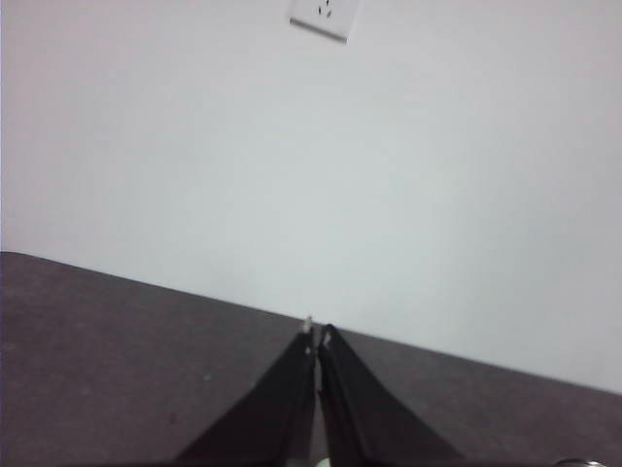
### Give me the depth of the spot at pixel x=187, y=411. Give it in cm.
52.9 centimeters.

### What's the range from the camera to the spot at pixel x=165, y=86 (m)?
0.646 meters.

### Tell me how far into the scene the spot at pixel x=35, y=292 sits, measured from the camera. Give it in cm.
63.6 centimeters.

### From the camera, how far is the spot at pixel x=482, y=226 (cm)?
77.2 centimeters.

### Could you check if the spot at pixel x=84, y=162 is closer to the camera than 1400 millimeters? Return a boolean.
True

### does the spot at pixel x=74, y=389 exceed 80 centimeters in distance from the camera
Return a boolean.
False

